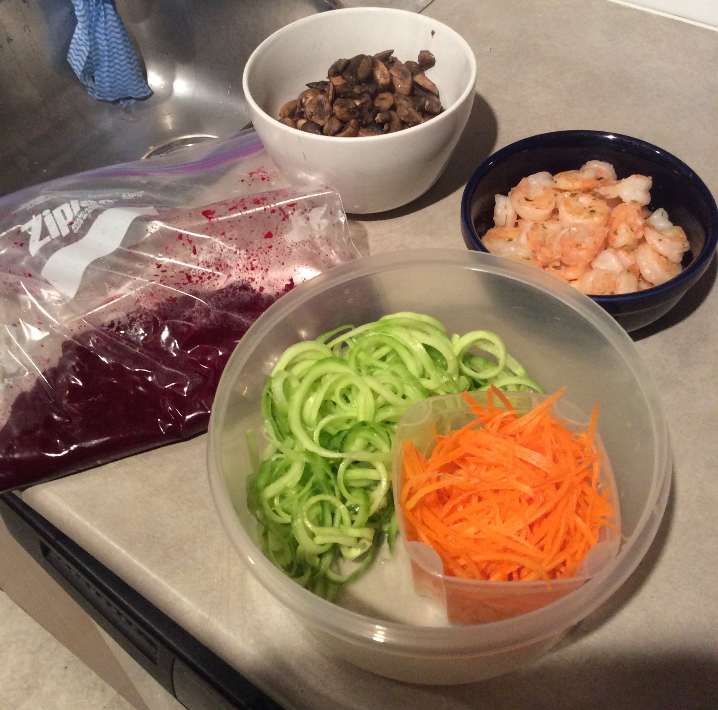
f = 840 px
The plastic container rim at (477, 632) lies at roughly 0.366 m from the camera.
The plastic container rim at (477, 632) measures 0.209 m across.
The estimated depth of the cooked shrimp at (606, 282) from the camera is 0.496 m.
